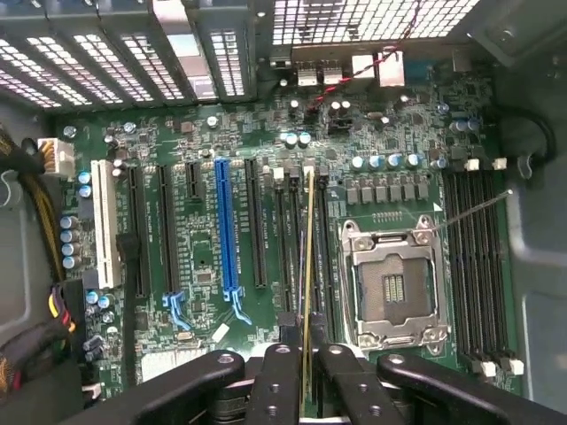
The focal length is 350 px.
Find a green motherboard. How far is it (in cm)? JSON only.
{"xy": [270, 141], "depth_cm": 25.3}
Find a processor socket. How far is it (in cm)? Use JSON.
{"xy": [392, 283], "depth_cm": 25.2}
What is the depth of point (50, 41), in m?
0.16
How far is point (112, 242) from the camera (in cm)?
23.3
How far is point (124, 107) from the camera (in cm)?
24.4
